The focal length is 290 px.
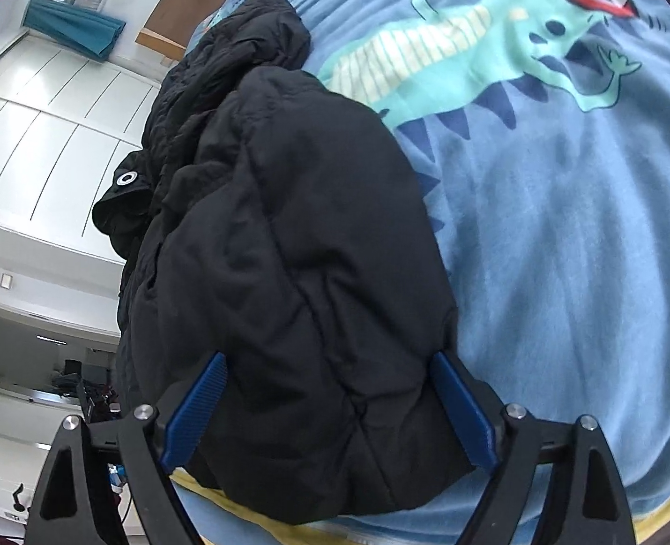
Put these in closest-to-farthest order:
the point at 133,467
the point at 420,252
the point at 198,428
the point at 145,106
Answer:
the point at 133,467
the point at 198,428
the point at 420,252
the point at 145,106

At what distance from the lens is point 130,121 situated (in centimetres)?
122.0

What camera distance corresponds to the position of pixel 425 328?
0.10m

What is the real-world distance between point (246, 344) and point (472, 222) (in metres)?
0.10

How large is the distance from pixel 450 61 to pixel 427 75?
0.063 ft

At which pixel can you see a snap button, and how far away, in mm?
[127, 179], 268 mm

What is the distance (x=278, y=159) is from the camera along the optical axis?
113 millimetres

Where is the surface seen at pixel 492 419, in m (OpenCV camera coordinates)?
(0.045, 0.042, 0.066)

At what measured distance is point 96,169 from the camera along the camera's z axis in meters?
1.00

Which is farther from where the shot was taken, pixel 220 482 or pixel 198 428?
pixel 220 482

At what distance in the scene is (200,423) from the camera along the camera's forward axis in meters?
0.08

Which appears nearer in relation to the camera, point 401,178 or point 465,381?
point 465,381

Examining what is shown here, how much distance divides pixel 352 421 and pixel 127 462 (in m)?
0.08

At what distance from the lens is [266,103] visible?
0.12 metres

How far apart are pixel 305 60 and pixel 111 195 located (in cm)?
26.0

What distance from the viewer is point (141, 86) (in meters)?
1.33

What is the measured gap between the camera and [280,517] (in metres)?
0.10

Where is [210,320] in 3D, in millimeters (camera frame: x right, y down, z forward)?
(-51, 20, 110)

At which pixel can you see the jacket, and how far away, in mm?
[287,238], 110 mm
